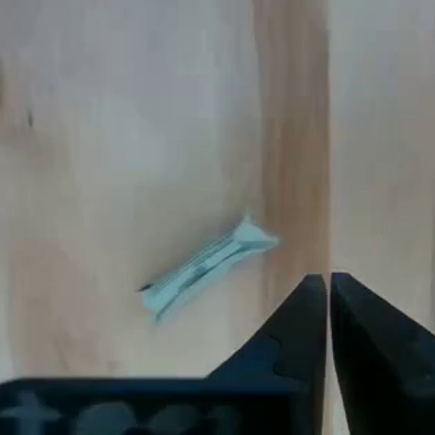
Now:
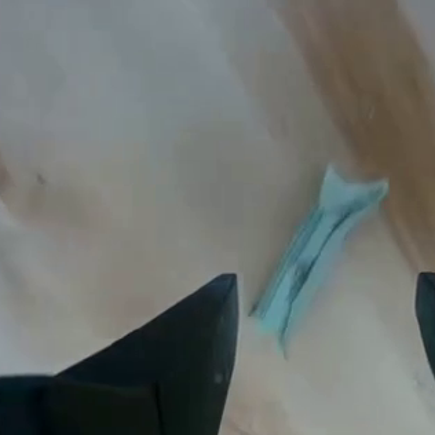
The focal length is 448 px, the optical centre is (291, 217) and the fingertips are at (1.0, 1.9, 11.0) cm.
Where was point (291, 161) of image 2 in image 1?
[226, 199]
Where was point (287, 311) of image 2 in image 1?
[174, 296]
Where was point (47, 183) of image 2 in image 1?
[32, 127]
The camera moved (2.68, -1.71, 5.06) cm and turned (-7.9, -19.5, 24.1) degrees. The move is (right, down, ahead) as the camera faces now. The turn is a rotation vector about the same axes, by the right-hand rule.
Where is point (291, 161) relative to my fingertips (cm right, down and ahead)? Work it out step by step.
In image 1: (226, 199)
Lens distortion: small
With the camera's turn undone = (226, 199) rotated by (7.9, 19.5, -24.1) degrees = (361, 134)
Parallax in x = 361 - 291 = 70 px
Pixels from centre = 361 - 291 = 70 px
Depth = (focal length * move right - pixels from centre * move ahead) / parallax = (448 * 2.68 - 70 * 5.06) / 70 = (1200.64 - 354.2) / 70 = 846.44 / 70 = 12.1 cm
Right of the camera = (x - centre x) * depth / focal length = (291 - 291) * 12.1 / 448 = 0.0 cm
Down from the camera = (y - centre y) * depth / focal length = (161 - 217) * 12.1 / 448 = -1.5 cm
From the fingertips = (right, down, depth) - fingertips = (0.0, -1.5, 12.1) - (1.0, 1.9, 11.0) = (-1.0, -3.4, 1.1) cm
Between the fingers? no
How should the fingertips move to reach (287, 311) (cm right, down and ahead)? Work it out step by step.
In image 1: (174, 296)
Lens distortion: small
With the camera's turn undone = (174, 296) rotated by (7.9, 19.5, -24.1) degrees = (354, 242)
Parallax in y = 242 - 311 = -69 px
Pixels from centre = 242 - 217 = 25 px
Depth = (focal length * move down - pixels from centre * move ahead) / parallax = (448 * (-1.71) - 25 * 5.06) / (-69) = (-766.08 - 126.5) / (-69) = -892.58 / (-69) = 12.9 cm
Right of the camera = (x - centre x) * depth / focal length = (287 - 291) * 12.9 / 448 = -0.1 cm
Down from the camera = (y - centre y) * depth / focal length = (311 - 217) * 12.9 / 448 = 2.7 cm
From the fingertips = (right, down, depth) - fingertips = (-0.1, 2.7, 12.9) - (1.0, 1.9, 11.0) = (-1.1, 0.8, 1.9) cm
Between the fingers? no
